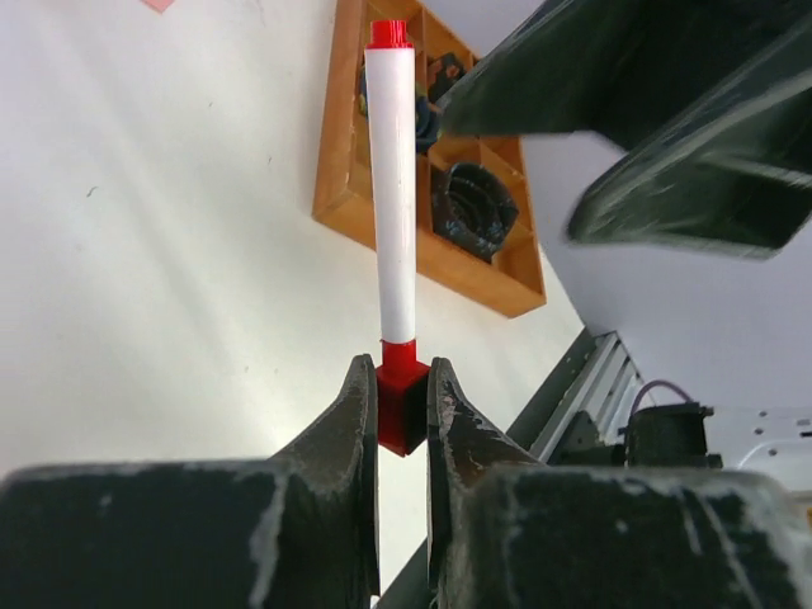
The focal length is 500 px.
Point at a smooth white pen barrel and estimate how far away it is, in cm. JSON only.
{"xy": [390, 66], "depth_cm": 9.3}
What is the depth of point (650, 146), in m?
0.11
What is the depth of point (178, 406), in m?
0.27
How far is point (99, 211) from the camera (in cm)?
28.3
